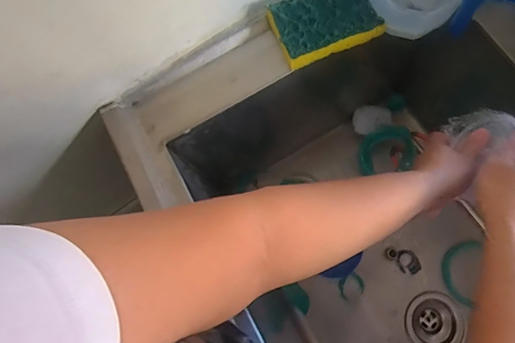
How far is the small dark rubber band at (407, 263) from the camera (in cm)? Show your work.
Endpoints: (410, 250), (410, 275)
True span ~ 5.2 cm
Span in the image = 275 - 250 = 25 px
Focal length ~ 390 px
Distance from the camera = focal length * true span / span in the image = 390 * 5.2 / 25 = 81.1 cm
